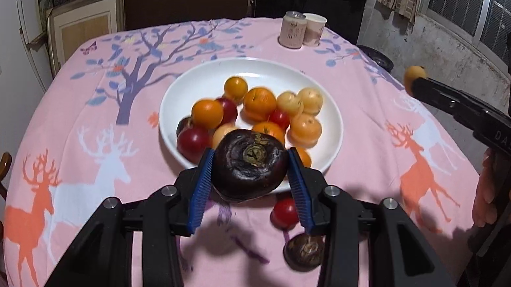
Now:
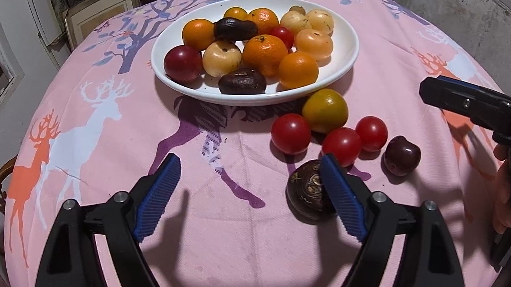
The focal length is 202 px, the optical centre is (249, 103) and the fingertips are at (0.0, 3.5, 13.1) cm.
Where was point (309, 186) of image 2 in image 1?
[302, 251]
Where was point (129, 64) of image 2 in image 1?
[128, 115]
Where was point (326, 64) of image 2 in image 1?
[314, 145]
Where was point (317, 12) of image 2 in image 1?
[310, 92]
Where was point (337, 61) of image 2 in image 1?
[324, 146]
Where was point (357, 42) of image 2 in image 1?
[342, 130]
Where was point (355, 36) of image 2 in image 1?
[341, 123]
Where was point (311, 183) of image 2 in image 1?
[304, 250]
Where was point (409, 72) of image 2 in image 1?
[380, 149]
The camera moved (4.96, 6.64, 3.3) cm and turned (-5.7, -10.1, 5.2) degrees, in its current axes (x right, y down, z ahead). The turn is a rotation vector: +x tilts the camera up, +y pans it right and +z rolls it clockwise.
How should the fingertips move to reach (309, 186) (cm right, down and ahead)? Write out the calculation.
Same point in image 1: (302, 251)
Lens distortion: too large to triangulate
Estimated depth ≈ 11.4 cm
Right of the camera ≈ 3.7 cm
Down from the camera ≈ 5.1 cm
From the fingertips = (right, down, depth) - fingertips = (3.7, 5.1, 11.4) - (0.0, 3.5, 13.1) = (3.7, 1.6, -1.7) cm
Between the fingers? maybe
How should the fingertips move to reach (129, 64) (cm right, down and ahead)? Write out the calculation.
Same point in image 1: (128, 115)
Lens distortion: noticeable, but triangulation still works here
Without the rotation = (128, 115) rotated by (5.7, 10.1, -5.2) degrees = (173, 103)
Parallax in x = 173 - 129 = 44 px
Pixels from centre = 173 - 249 = -76 px
Depth = (focal length · move right - pixels from centre · move ahead) / parallax = (202 · 4.96 - (-76) · 3.3) / 44 = (1001.92 - (-250.8)) / 44 = 1252.72 / 44 = 28.5 cm
Right of the camera ≈ -19.7 cm
Down from the camera ≈ -6.3 cm
From the fingertips = (right, down, depth) - fingertips = (-19.7, -6.3, 28.5) - (0.0, 3.5, 13.1) = (-19.7, -9.8, 15.4) cm
Between the fingers? no
